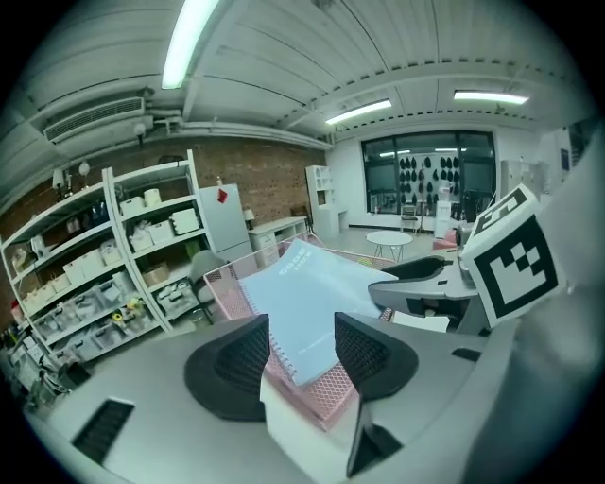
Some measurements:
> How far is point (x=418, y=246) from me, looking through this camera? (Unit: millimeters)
That's 2444 mm.
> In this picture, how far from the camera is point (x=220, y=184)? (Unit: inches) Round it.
76 in.
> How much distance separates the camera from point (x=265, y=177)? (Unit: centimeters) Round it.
About 281 cm from the camera.
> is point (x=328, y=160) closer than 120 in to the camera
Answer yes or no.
no
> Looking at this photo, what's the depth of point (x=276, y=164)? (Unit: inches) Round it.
Roughly 116 in.
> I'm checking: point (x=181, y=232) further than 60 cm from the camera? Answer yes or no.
yes
